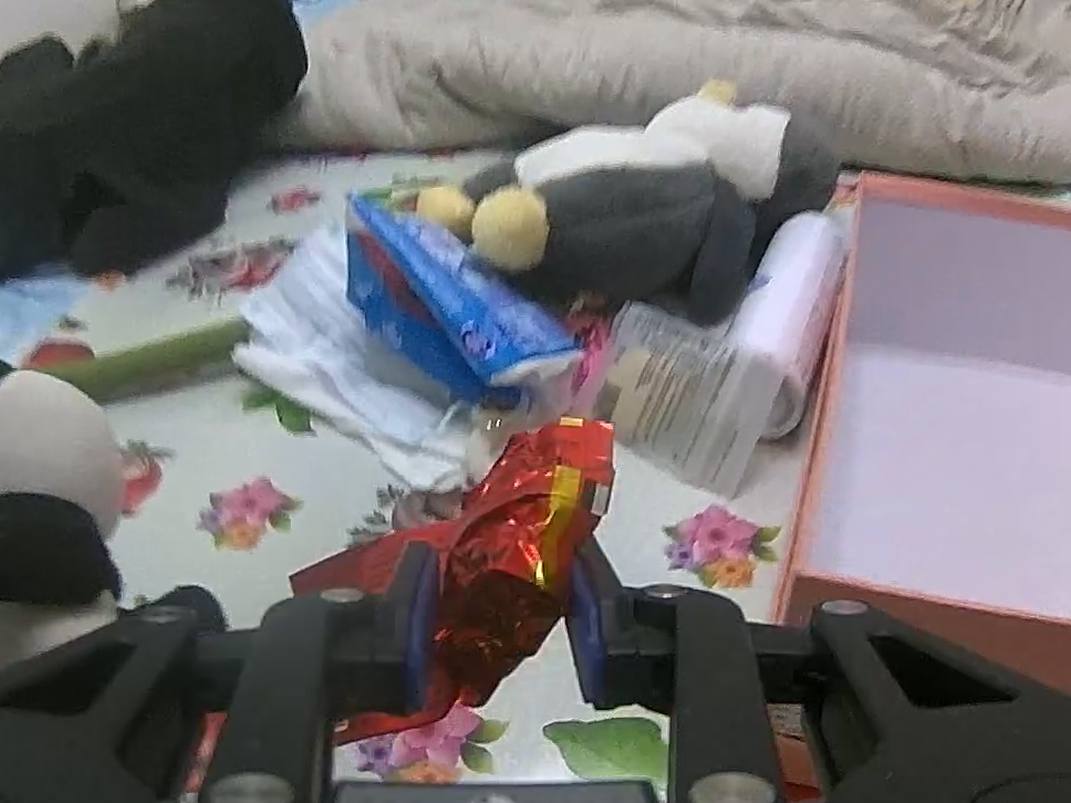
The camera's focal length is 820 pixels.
[request] To end up at the black garment at column 108, row 159, should the white roll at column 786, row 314 be nudged left or right?
[a] right
[b] left
[reply] b
[request] The white roll is the target. Which way does the blue packet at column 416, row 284 have to move in the image to reach it, right or left?
[a] right
[b] left
[reply] a
[request] in the photo, does the black garment at column 108, row 159 have to go down or up to get to the blue packet?
[a] down
[b] up
[reply] a
[request] Can you tell me if the blue packet is narrow enough for a gripper that opens to 1.8 inches?
[a] No
[b] Yes
[reply] a
